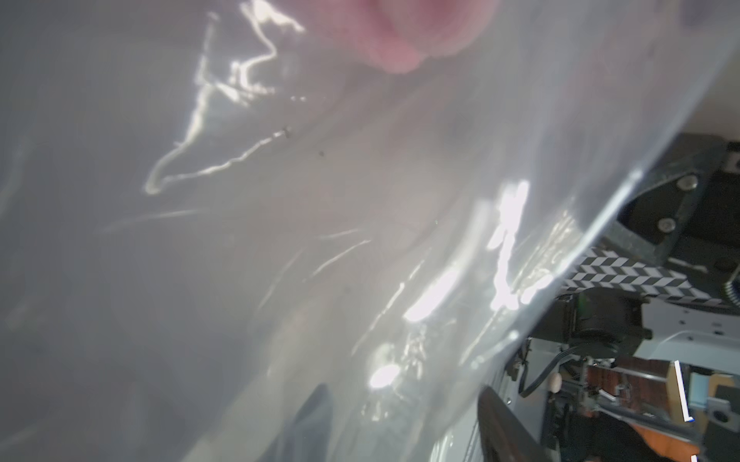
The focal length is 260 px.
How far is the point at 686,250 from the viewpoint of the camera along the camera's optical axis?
0.148 meters

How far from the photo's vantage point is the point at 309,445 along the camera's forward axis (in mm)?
70

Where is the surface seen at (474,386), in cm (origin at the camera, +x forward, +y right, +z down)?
(29.9, 10.9, 16.1)

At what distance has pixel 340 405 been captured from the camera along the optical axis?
153 mm

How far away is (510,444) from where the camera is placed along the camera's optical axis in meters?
0.064

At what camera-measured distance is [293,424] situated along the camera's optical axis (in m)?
0.119

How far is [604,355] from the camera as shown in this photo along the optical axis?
34.0cm

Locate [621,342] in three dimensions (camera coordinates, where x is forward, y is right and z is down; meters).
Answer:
(0.324, 0.303, 0.123)

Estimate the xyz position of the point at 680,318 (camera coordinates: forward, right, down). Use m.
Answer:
(0.304, 0.355, 0.090)

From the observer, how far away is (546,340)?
1.287 ft

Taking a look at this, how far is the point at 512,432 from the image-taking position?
0.222 feet

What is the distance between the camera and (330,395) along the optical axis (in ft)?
0.472
